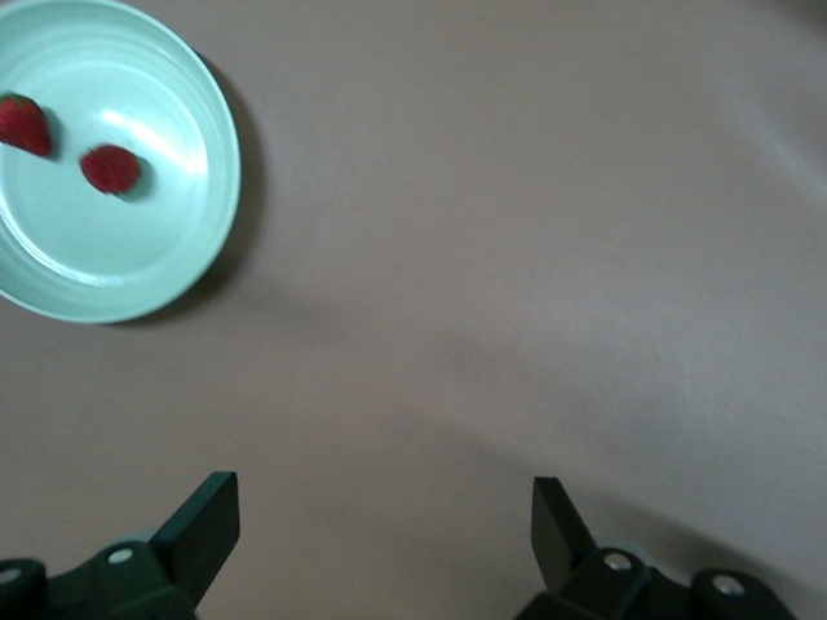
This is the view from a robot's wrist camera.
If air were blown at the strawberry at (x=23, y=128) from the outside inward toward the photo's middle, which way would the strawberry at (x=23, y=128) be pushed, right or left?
right
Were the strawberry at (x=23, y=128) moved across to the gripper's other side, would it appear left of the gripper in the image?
no
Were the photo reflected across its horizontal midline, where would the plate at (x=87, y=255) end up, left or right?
left
